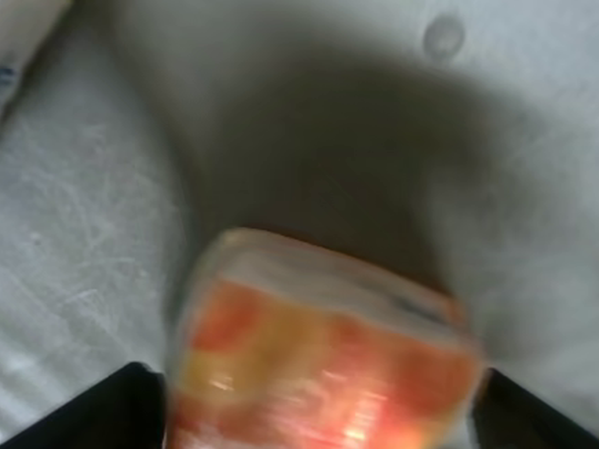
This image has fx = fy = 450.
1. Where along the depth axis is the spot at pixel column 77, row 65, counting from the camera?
7.8 centimeters.
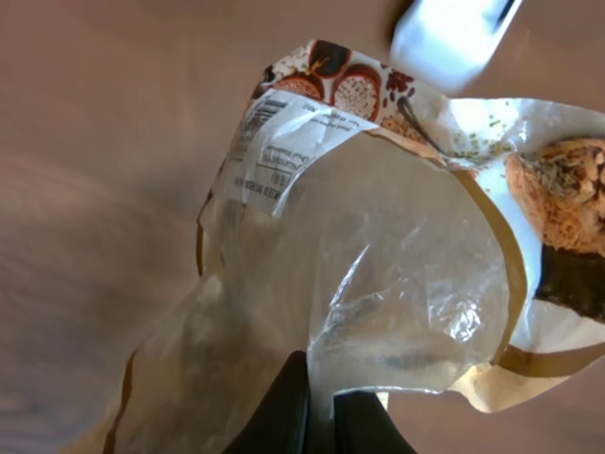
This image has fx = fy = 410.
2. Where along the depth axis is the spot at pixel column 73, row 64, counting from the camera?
33.2 centimeters.
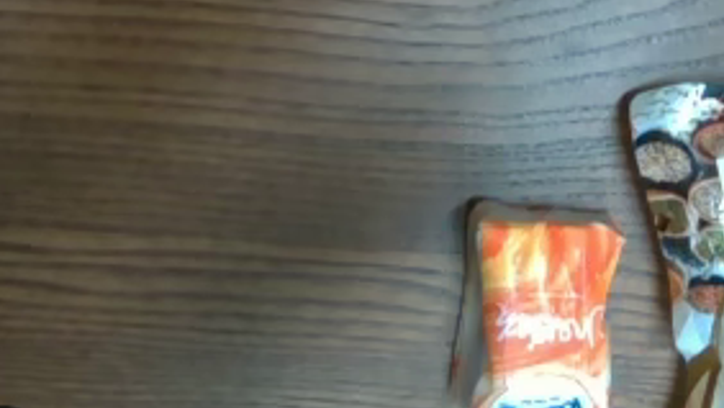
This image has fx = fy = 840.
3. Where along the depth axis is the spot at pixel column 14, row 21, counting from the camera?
29.2 centimeters.
